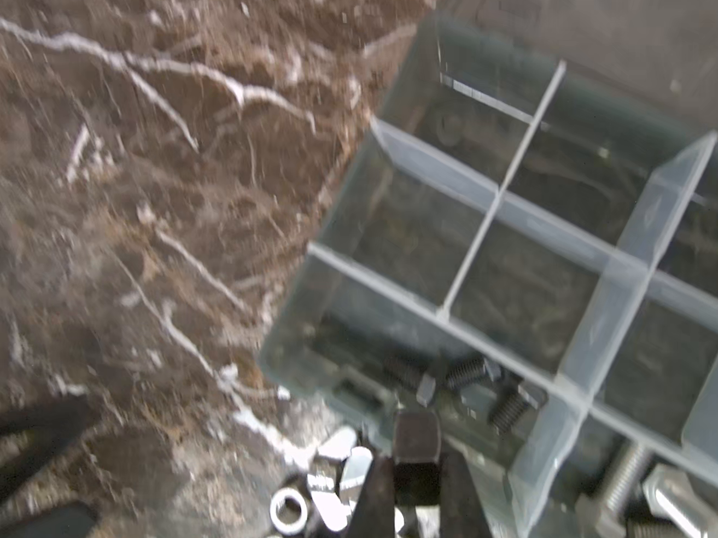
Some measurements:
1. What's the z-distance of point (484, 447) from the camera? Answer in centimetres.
21.0 centimetres.
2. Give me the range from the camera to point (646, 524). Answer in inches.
6.9 inches.
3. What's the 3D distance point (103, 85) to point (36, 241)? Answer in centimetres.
11.6 centimetres.
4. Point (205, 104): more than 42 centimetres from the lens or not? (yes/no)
No.
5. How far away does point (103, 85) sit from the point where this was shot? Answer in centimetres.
30.3 centimetres.
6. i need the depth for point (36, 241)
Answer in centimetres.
30.8 centimetres.
